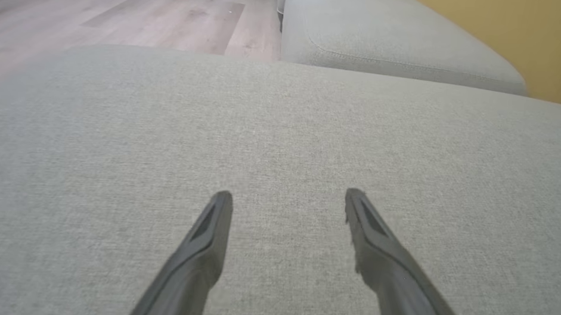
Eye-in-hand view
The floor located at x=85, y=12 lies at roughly 1.645 meters from the camera.
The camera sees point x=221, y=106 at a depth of 0.290 meters.
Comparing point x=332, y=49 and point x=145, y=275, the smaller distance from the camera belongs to point x=145, y=275.
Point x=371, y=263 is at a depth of 0.077 meters.
